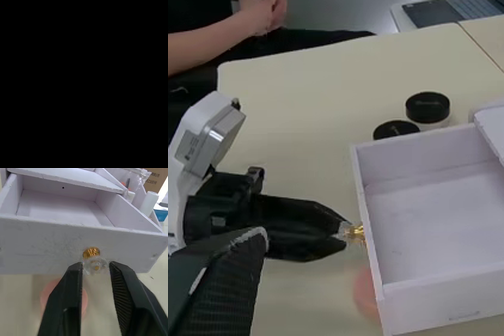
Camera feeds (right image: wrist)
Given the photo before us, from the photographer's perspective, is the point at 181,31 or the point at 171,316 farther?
the point at 181,31

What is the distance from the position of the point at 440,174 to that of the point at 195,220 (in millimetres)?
186

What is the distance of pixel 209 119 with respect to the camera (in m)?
0.284

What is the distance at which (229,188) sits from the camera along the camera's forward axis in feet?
1.050

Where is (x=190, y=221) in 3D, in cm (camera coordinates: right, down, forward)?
(-9.2, 3.5, 30.9)

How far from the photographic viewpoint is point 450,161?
1.217 feet

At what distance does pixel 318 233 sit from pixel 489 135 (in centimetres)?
14.0

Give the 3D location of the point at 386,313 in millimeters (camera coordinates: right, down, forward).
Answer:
(29, 83, 262)

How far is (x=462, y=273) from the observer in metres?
0.255

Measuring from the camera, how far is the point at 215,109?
11.50 inches

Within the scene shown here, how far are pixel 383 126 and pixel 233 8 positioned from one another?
0.752 meters

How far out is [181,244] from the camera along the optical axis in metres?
0.314

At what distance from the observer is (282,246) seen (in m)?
0.325

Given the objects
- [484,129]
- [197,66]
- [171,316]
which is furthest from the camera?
[197,66]

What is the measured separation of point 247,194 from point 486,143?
18.5 centimetres

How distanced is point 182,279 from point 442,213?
288 mm

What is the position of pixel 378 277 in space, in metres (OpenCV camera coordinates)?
(0.024, 0.061, 0.260)

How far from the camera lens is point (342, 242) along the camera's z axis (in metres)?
0.328

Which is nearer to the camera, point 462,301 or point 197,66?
point 462,301

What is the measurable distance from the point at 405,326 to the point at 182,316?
0.749 ft

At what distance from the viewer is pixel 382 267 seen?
0.315m

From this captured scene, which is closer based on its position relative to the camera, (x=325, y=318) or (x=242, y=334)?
(x=242, y=334)

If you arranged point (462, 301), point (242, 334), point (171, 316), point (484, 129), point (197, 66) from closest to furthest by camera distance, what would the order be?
point (171, 316)
point (242, 334)
point (462, 301)
point (484, 129)
point (197, 66)
